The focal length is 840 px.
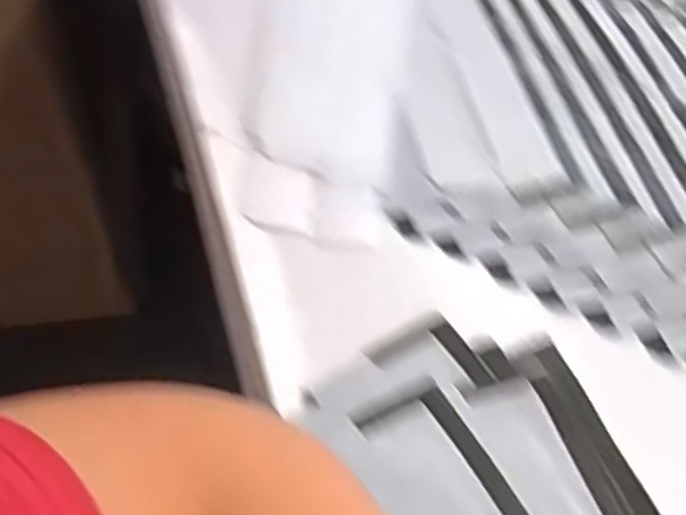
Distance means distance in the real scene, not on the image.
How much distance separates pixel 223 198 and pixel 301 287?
0.067 m

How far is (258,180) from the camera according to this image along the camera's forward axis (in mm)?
439

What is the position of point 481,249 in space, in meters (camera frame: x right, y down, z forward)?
(0.070, -0.004, 0.423)

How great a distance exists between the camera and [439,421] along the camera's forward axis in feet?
1.197

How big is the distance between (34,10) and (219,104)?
482mm

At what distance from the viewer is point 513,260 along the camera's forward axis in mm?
420

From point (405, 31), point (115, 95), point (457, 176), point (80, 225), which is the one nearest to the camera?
point (457, 176)

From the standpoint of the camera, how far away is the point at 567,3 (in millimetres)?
537

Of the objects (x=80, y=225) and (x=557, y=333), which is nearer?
(x=557, y=333)

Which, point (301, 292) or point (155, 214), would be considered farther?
point (155, 214)

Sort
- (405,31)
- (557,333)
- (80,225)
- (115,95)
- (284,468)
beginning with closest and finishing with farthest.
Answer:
(284,468) < (557,333) < (405,31) < (115,95) < (80,225)

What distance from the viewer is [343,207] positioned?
0.436m

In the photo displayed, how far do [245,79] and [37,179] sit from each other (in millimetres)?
654

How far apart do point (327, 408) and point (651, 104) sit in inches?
10.43

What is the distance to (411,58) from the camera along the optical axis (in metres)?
0.498

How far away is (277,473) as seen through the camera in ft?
0.634

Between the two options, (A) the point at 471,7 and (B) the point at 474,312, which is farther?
(A) the point at 471,7

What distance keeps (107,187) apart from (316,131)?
67.3 cm

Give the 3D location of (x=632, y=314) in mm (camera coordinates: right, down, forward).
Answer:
(140, 27, 406)

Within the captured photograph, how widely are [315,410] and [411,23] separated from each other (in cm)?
26.2

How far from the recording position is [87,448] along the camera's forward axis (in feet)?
0.627

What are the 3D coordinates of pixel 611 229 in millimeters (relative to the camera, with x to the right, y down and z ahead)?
(137, -15, 429)

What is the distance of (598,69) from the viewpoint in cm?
49.5
